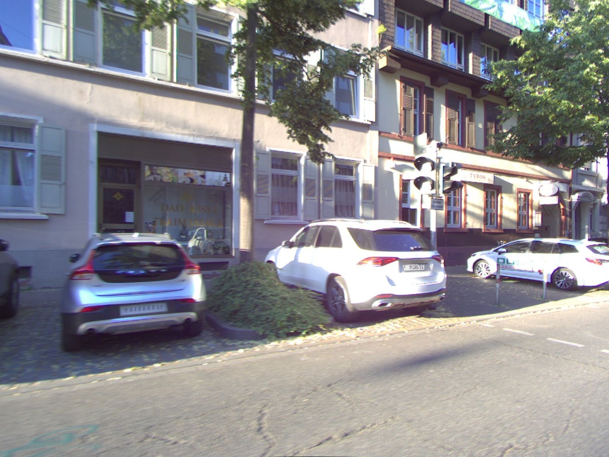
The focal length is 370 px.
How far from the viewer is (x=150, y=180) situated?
11.1m

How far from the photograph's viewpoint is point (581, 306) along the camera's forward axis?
311 inches

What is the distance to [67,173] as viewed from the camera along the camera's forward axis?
1004 centimetres

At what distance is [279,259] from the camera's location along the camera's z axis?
8701 mm

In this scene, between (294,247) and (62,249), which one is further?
(62,249)

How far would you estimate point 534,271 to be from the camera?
37.3 feet

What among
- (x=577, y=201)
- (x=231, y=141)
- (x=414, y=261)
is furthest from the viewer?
(x=577, y=201)

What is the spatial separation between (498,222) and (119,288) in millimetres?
18706

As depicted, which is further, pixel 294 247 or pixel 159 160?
pixel 159 160

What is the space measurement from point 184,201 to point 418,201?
750 centimetres

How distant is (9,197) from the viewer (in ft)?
31.6

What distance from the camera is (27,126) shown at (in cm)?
1003

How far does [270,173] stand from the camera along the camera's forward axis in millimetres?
13326

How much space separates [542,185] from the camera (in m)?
20.0

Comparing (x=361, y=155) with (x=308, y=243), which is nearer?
(x=308, y=243)

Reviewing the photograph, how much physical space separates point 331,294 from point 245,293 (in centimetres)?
155

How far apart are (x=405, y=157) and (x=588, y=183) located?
50.2 feet

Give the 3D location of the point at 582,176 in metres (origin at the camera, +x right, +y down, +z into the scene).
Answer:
(17.35, -3.11, 22.94)

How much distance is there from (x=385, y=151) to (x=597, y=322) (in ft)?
32.9

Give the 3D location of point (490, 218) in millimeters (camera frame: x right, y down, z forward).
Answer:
(9632, -523, 19158)

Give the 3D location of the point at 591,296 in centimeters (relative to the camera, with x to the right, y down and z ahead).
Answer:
(709, 162, 904)

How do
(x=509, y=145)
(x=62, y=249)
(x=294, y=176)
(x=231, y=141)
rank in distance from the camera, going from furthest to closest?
1. (x=509, y=145)
2. (x=294, y=176)
3. (x=231, y=141)
4. (x=62, y=249)

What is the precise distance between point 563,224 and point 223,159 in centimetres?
2050
